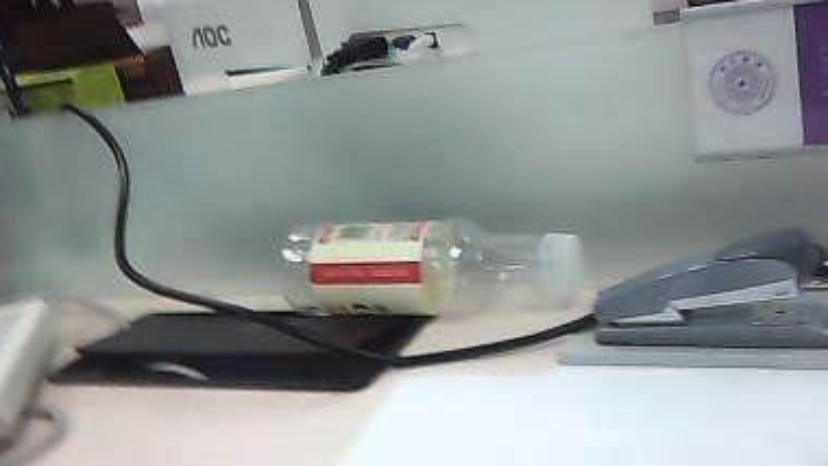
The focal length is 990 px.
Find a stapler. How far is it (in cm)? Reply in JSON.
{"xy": [737, 295], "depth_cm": 53.2}
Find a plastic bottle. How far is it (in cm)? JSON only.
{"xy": [449, 266], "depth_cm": 64.5}
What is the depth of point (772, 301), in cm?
53.5
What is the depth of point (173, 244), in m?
0.815
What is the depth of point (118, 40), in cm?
109.0
